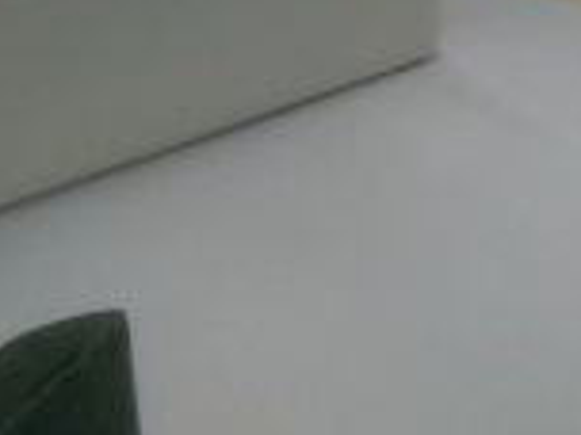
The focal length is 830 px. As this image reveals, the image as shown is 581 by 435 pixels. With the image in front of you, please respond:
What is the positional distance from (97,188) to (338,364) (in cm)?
16.6

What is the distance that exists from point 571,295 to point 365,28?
19.8cm

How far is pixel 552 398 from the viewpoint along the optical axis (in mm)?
246

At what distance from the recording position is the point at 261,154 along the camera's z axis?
39.9cm

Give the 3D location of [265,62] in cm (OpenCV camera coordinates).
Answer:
(-1.0, -7.3, 40.9)

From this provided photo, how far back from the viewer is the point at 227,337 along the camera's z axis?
29.5 cm

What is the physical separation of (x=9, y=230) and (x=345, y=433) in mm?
192

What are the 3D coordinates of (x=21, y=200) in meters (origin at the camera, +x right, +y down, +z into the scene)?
(-0.116, -0.006, 0.393)

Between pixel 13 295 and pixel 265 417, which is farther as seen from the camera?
pixel 13 295

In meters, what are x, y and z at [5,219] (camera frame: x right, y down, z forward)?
(-0.119, 0.002, 0.382)

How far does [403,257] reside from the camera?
318 mm

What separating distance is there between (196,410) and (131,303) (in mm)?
66

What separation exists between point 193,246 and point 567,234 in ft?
0.490

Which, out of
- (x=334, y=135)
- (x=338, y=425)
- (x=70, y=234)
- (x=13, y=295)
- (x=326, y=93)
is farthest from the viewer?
(x=326, y=93)

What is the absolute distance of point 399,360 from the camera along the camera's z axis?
0.890 ft

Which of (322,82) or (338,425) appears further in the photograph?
(322,82)

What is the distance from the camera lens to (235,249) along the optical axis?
1.109 feet

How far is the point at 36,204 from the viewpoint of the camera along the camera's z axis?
0.389 metres

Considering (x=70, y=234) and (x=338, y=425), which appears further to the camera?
(x=70, y=234)

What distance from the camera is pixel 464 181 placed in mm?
357

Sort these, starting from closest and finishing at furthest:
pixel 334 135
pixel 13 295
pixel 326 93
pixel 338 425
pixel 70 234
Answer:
pixel 338 425
pixel 13 295
pixel 70 234
pixel 334 135
pixel 326 93

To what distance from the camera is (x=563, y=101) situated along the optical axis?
1.324ft

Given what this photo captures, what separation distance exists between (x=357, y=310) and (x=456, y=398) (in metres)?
0.056
